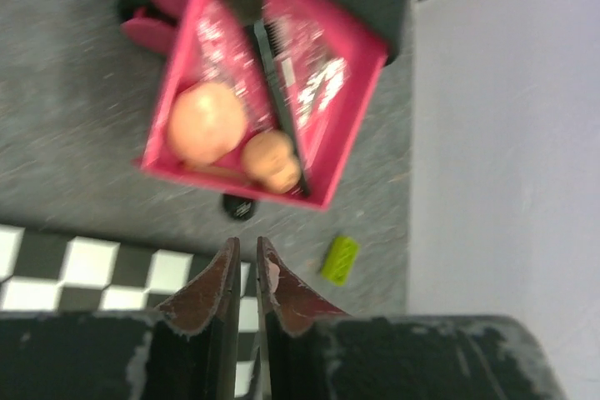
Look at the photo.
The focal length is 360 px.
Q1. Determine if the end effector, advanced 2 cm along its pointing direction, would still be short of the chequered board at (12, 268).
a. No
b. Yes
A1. b

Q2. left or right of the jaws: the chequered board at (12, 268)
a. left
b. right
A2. a

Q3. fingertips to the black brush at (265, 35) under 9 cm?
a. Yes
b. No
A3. b

